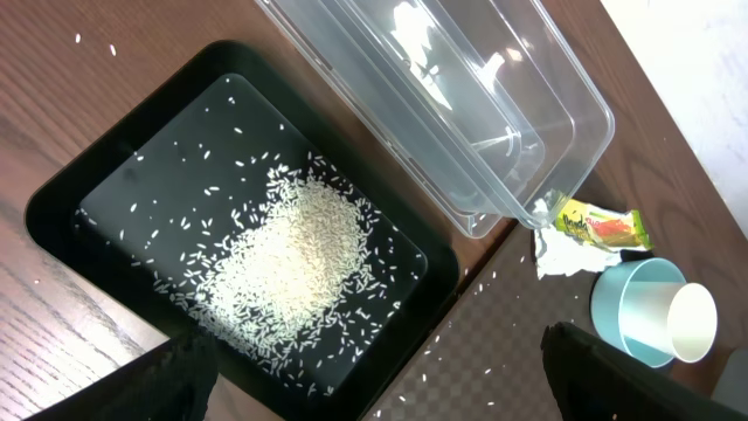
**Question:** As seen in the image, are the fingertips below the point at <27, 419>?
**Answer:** no

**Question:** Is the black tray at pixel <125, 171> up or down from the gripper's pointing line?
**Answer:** down

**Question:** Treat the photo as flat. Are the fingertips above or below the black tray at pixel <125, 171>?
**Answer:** below

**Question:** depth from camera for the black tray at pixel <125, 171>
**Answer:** ~10.8 inches

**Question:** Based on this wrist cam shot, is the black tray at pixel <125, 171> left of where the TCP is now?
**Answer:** yes

